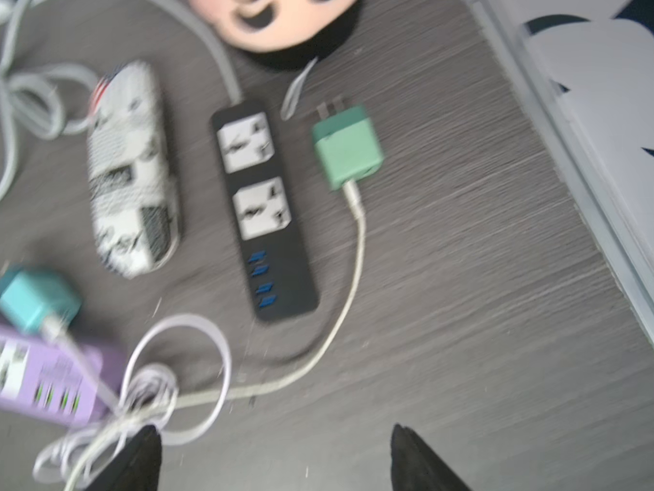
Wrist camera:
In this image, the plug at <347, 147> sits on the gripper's right.
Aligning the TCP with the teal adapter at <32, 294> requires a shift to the left.
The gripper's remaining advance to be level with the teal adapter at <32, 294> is 0.141m.
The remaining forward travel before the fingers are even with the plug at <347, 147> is 0.193m.
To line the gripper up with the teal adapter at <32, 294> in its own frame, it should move 0.187m left and 0.043m down.
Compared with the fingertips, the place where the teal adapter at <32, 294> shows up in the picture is higher.
